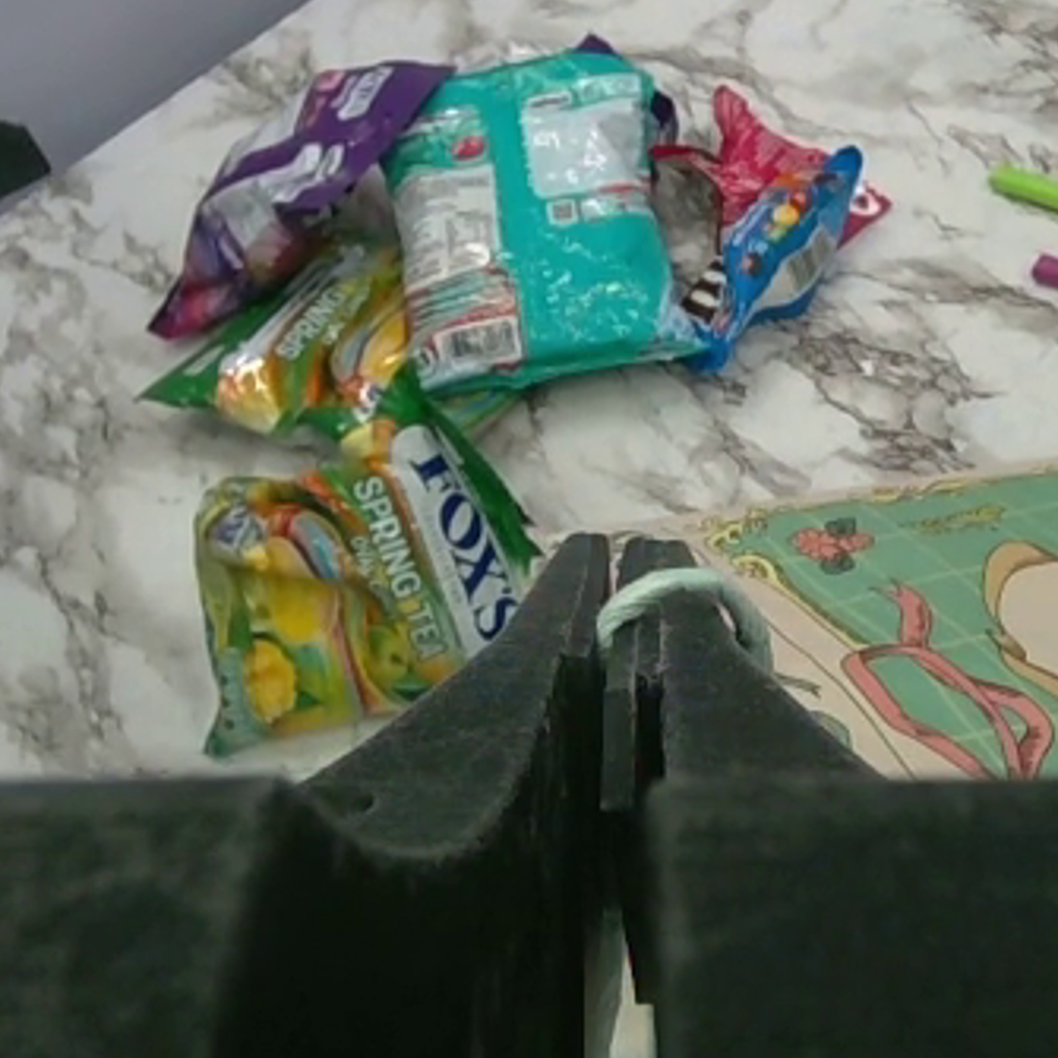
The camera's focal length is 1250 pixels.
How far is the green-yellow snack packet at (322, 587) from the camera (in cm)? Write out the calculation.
Real size ≈ 12.5 cm
Opposite edges: (213, 657), (496, 478)
Apparent size = √((496 - 213)² + (657 - 478)²) = 335 px
Depth = focal length · real size / apparent size = 1250 · 12.5 / 335 = 46.6 cm
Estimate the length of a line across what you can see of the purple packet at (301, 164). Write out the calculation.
Real size ≈ 16.4 cm
Opposite edges: (174, 336), (376, 65)
Apparent size = √((376 - 174)² + (336 - 65)²) = 338 px
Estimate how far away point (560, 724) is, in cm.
8.8
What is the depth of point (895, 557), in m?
0.254
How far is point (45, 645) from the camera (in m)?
0.525
